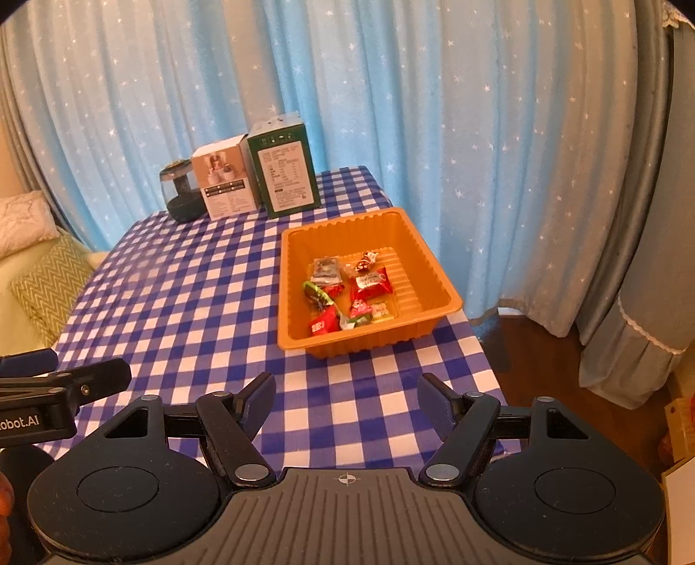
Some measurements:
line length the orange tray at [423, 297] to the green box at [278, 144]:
44.3 centimeters.
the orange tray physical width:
21.3 centimeters.
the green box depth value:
61.6 centimeters.
